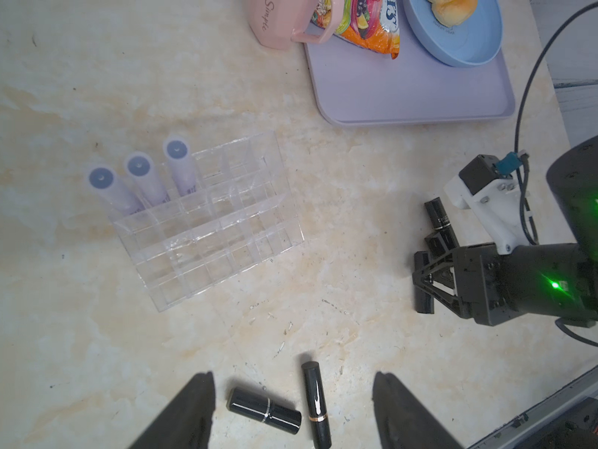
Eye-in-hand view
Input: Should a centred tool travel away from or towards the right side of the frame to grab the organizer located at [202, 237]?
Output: Away from.
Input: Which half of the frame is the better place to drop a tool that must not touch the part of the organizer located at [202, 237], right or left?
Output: Right.
